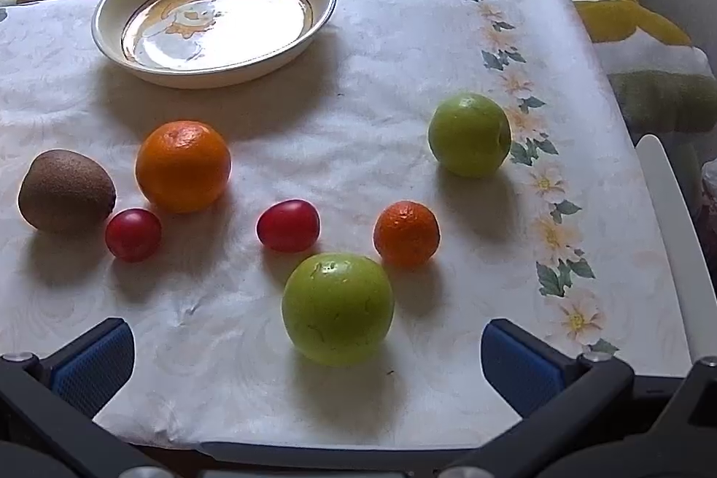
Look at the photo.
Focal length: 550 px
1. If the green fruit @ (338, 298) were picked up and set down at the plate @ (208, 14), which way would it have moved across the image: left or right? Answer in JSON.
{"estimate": "left"}
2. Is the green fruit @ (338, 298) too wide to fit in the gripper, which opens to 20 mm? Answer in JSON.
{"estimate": true}
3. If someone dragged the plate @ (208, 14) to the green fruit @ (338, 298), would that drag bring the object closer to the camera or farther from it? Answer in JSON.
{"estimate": "closer"}
